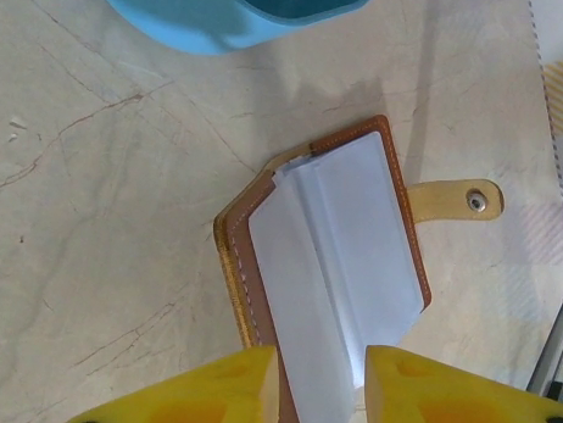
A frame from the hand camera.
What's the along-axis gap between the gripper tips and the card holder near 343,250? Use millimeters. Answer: 98 mm
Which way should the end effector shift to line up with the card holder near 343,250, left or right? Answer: Right
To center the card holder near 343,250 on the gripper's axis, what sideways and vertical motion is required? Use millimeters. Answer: Right by 10 mm; down by 36 mm
